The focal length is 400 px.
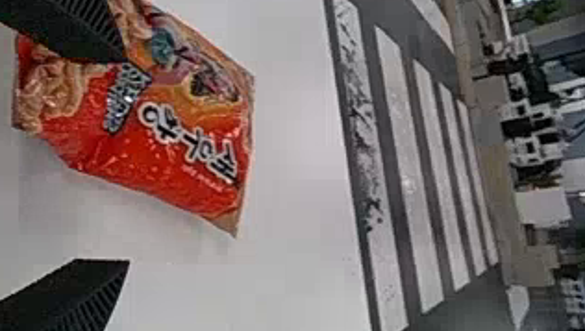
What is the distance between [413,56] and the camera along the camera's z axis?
411.2cm

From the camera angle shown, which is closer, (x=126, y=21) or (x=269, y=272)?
(x=126, y=21)

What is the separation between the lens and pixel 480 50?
736.0cm

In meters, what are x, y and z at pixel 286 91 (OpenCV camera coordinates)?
(-0.009, -0.094, 0.507)

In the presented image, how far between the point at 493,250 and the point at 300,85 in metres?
5.76

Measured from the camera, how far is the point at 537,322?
767.6 cm

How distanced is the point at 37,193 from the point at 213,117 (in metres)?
0.13

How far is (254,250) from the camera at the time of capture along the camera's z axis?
0.40m

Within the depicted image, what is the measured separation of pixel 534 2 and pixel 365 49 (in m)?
12.35

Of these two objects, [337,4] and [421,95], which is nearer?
[337,4]

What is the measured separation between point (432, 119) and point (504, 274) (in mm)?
2950

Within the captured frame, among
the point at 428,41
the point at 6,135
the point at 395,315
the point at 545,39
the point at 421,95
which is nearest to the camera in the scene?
the point at 6,135

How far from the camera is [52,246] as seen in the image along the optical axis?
249 mm

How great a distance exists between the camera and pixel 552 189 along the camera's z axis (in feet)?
24.78

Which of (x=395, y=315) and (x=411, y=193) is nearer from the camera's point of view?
(x=395, y=315)

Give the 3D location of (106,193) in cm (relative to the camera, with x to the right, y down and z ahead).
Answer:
(-13.6, 2.0, 28.5)

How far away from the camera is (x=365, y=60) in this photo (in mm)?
2943

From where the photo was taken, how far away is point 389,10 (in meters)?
3.72

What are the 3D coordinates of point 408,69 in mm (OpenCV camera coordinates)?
(1085, -911, 3843)

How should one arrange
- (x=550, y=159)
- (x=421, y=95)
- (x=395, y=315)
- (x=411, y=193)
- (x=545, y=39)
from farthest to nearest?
(x=545, y=39) > (x=550, y=159) > (x=421, y=95) > (x=411, y=193) > (x=395, y=315)

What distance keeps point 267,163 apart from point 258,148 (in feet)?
0.07

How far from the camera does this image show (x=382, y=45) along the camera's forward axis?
131.41 inches

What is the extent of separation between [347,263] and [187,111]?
0.34 metres
